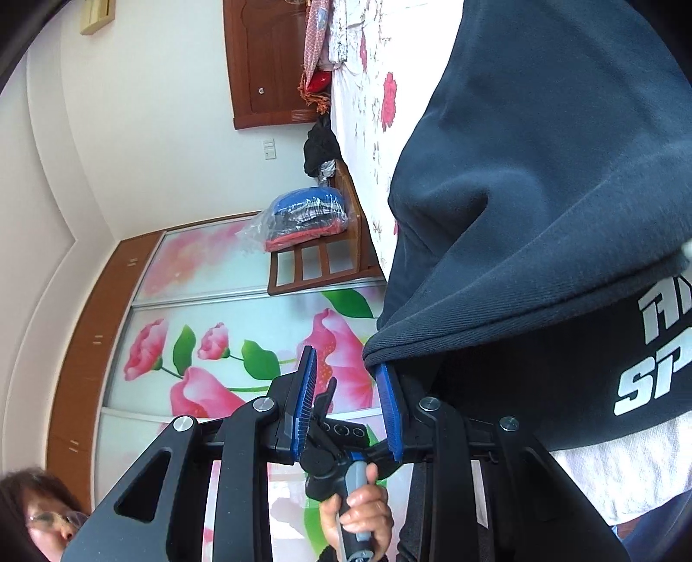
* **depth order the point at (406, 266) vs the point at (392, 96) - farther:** The point at (392, 96)
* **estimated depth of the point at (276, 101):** 1.385 meters
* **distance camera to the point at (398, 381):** 0.096 meters
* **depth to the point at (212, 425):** 0.074 meters
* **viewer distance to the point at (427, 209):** 0.176 meters
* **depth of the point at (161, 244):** 1.851 meters
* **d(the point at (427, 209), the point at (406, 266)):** 0.089 meters
